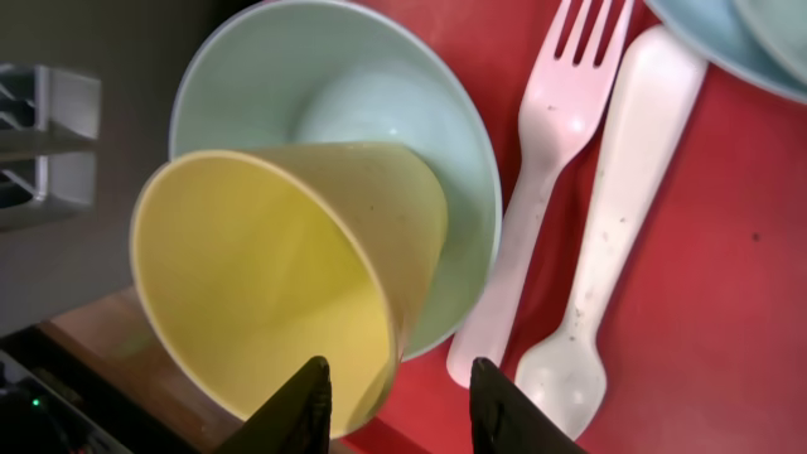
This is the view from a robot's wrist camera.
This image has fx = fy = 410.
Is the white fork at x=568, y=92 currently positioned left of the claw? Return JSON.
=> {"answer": false}
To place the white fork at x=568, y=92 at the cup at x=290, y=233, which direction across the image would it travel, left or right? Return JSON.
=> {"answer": "left"}
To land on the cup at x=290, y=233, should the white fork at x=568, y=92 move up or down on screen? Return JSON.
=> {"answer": "down"}
